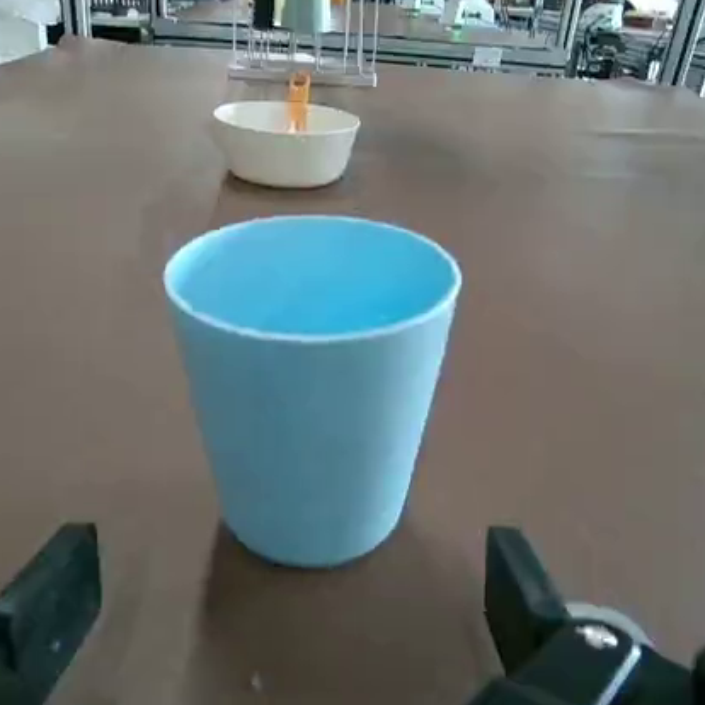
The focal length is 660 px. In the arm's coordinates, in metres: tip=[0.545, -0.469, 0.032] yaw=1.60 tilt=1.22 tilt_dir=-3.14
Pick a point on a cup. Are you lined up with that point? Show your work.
Cup: pixel (314, 380)
Where the gripper would land, going straight down: (292, 635)
Offset right in the image ≈ 0.002 m
Offset up in the image ≈ 0.009 m
Image right, in the arm's axes = (cos(yaw), sin(yaw)) = (cos(1.60), sin(1.60)) = (-0.029, 1.000)
Image up, in the arm's axes = (-sin(yaw), cos(yaw)) = (-1.000, -0.029)
Move = offset right × image right + offset up × image up = 0.002 × (-0.029, 1.000) + 0.009 × (-1.000, -0.029) = (-0.009, 0.002) m
New position = tip + move = (0.545, -0.469) + (-0.009, 0.002) = (0.536, -0.467) m
Length of the move = √((-0.009)² + 0.002²) = 0.009 m
Lined up (within 0.02 m)? 0.009 < 0.02, so yes
